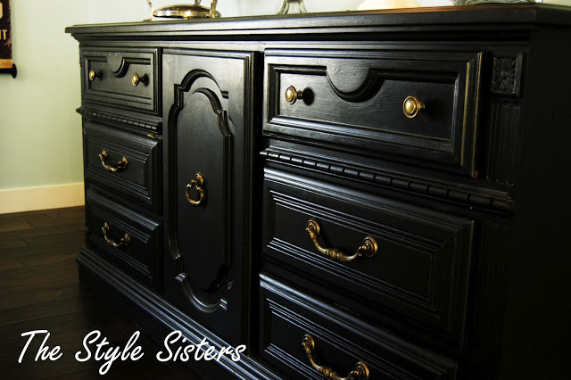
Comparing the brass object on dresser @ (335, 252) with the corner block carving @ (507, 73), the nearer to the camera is the corner block carving.
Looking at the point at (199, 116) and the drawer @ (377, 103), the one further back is the point at (199, 116).
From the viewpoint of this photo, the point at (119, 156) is 2.56 metres away.
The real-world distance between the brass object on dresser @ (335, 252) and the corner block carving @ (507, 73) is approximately 0.46 metres.
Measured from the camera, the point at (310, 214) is 1.80 metres away.
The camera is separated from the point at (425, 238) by 1.58 metres.
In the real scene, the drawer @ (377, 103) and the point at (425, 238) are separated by 0.23 metres, point to point.
